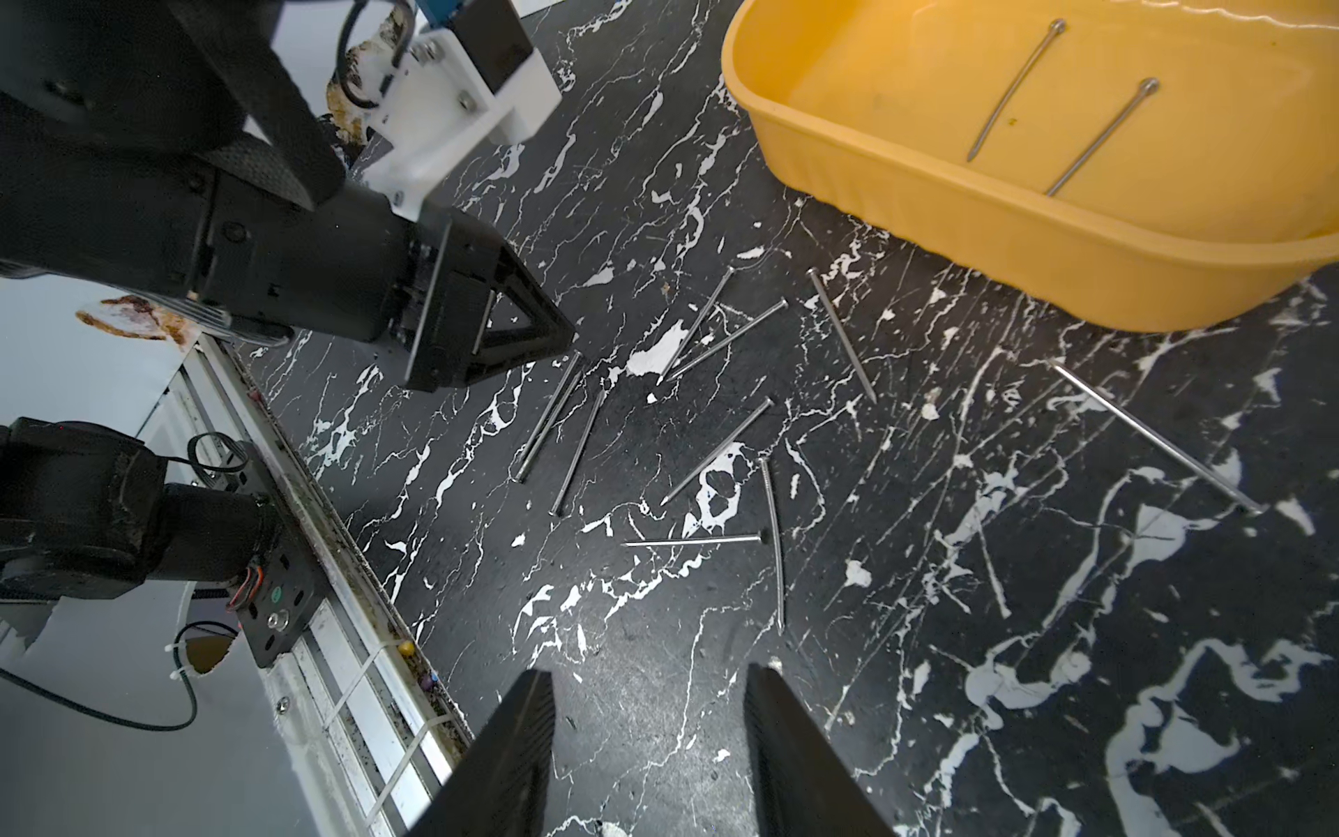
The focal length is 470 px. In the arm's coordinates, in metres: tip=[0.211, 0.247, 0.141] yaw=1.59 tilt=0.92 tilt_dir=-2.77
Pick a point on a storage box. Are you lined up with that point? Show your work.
Storage box: at (978, 247)
Spot straight below the gripper: (772, 657)
Gap right in the picture ≈ 0.103 m
Gap up in the picture ≈ 0.147 m
Picture right, in the arm's axes = (cos(yaw), sin(yaw)) = (cos(1.59), sin(1.59)) = (-0.019, 1.000)
Picture up, in the arm's axes = (-sin(yaw), cos(yaw)) = (-1.000, -0.019)
Move = gap right × picture right + gap up × picture up = 0.103 × (-0.019, 1.000) + 0.147 × (-1.000, -0.019) = (-0.149, 0.100) m
Goal = tip + move = (0.211, 0.247) + (-0.149, 0.100) = (0.062, 0.347) m
Length of the move = √((-0.149)² + 0.100²) = 0.179 m
Lined up (within 0.02 m)? 0.179 ≥ 0.02, so no
